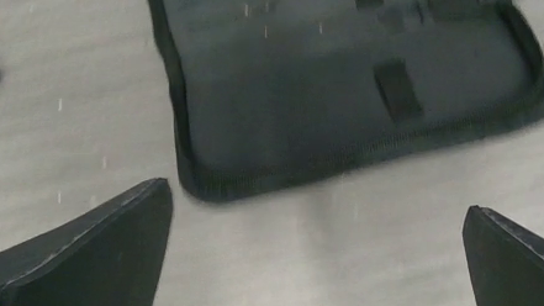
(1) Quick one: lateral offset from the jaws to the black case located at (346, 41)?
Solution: right by 1.7 centimetres
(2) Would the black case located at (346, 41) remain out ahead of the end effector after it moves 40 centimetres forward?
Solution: no
